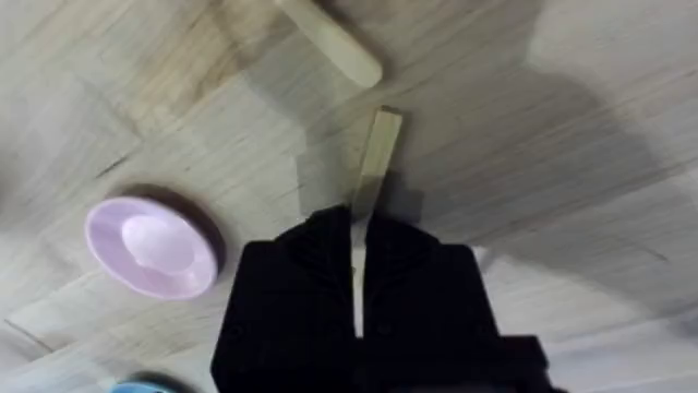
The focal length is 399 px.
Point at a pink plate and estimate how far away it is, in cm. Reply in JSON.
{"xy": [154, 246], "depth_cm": 23.9}
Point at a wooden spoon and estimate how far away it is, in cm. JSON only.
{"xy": [329, 38], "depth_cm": 15.8}
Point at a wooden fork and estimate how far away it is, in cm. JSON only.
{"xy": [376, 158], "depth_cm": 19.3}
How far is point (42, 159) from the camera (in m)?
0.221
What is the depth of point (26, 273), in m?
0.281
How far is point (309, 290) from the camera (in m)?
0.147
